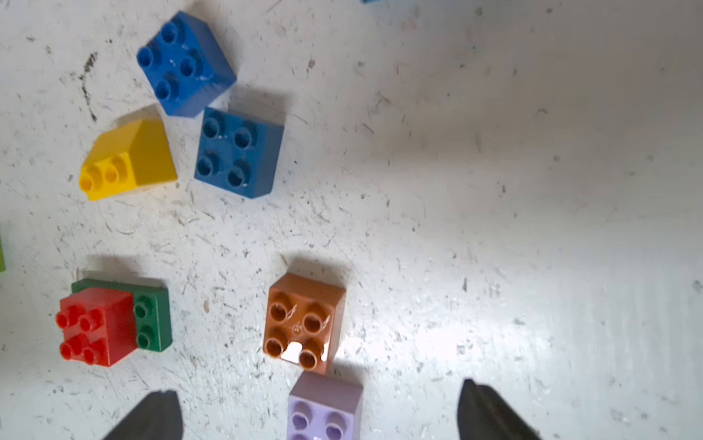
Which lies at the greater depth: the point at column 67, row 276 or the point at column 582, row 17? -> The point at column 67, row 276.
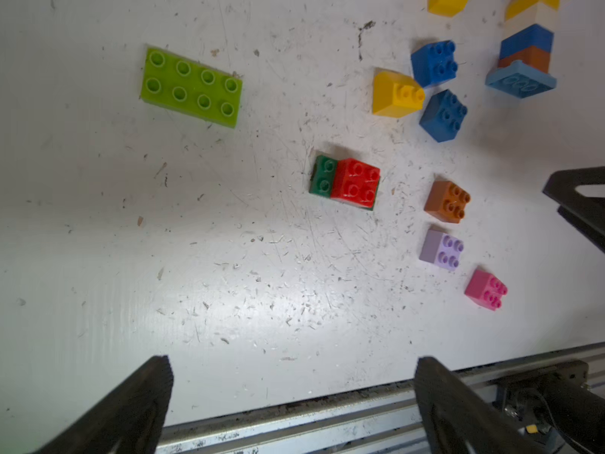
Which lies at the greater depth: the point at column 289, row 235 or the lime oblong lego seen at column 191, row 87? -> The point at column 289, row 235.
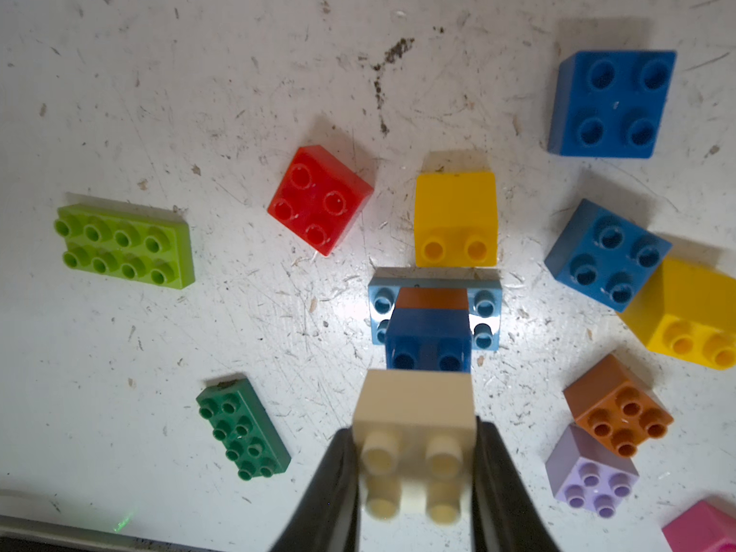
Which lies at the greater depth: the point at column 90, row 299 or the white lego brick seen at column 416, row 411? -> The point at column 90, row 299.
